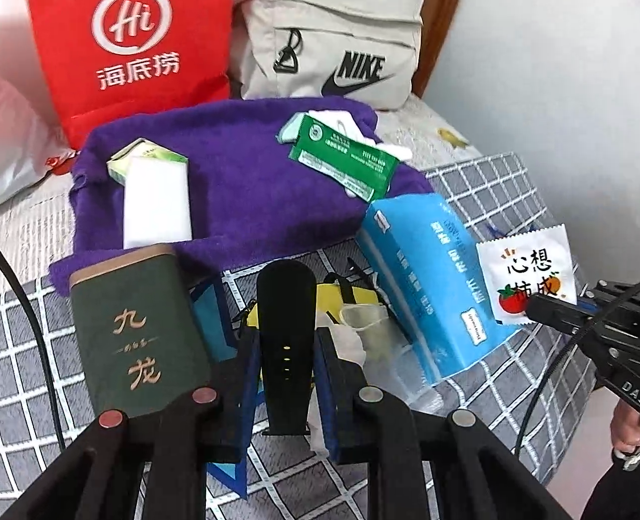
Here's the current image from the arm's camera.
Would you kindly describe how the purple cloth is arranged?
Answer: It is spread out in a loosely bunched heap, with other items resting on it.
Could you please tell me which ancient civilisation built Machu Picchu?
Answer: Machu Picchu was built by the Inca in the fifteenth century.
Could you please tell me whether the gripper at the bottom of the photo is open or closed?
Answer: It looks partly open.
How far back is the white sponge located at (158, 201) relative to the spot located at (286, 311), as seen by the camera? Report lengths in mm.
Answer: 96
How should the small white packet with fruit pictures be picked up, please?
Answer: Grip it gently by an edge so that the packet doesn't tear or burst.
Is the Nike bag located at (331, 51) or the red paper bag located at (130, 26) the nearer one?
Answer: red paper bag
